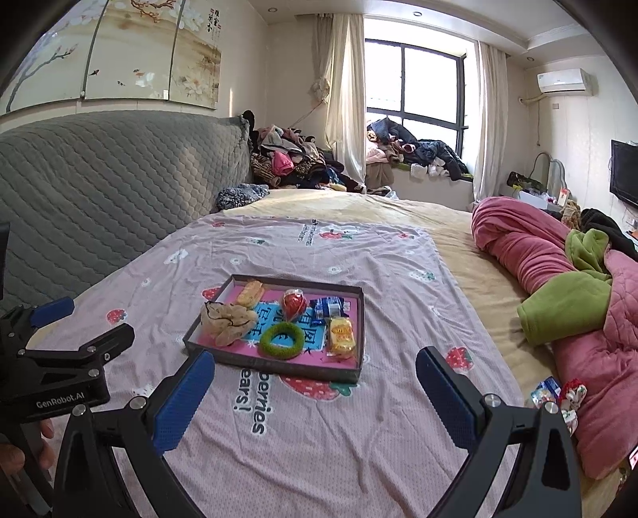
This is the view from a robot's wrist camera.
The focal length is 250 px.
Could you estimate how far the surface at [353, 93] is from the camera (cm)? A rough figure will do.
about 203 cm

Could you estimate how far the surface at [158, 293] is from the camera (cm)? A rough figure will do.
about 52 cm

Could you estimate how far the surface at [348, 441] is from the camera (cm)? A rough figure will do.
about 25 cm

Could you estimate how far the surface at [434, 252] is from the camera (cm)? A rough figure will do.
about 74 cm

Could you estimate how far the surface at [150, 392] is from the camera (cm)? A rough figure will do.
about 29 cm

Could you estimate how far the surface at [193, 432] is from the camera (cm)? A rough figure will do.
about 25 cm

